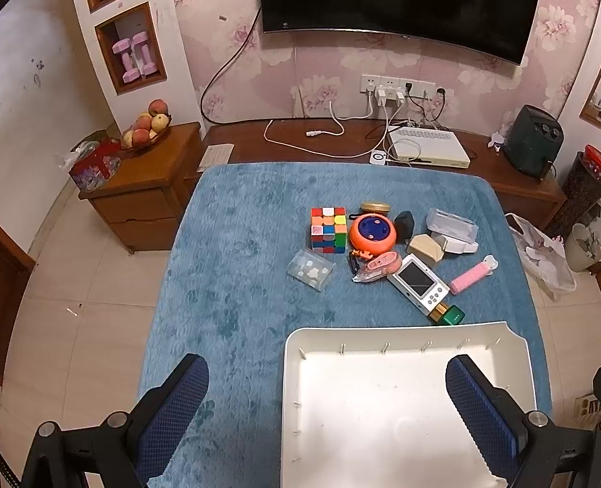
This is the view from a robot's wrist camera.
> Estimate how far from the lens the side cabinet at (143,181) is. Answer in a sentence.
Along the camera's viewing axis, the side cabinet at (143,181) is 94.7 cm out.
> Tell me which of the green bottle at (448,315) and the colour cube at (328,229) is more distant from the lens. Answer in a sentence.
Comparing the green bottle at (448,315) with the colour cube at (328,229), the object at greater depth is the colour cube.
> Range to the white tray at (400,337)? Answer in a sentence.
The camera is separated from the white tray at (400,337) by 33.0 cm.
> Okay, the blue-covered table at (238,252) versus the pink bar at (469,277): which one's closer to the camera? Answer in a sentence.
Of the pink bar at (469,277) and the blue-covered table at (238,252), the one nearer the lens is the pink bar.
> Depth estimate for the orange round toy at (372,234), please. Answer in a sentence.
The estimated depth of the orange round toy at (372,234) from the camera is 45.6 cm.
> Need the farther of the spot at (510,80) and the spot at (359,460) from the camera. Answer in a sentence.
Given the spot at (510,80) and the spot at (359,460), the farther one from the lens is the spot at (510,80).
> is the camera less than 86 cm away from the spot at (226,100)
no
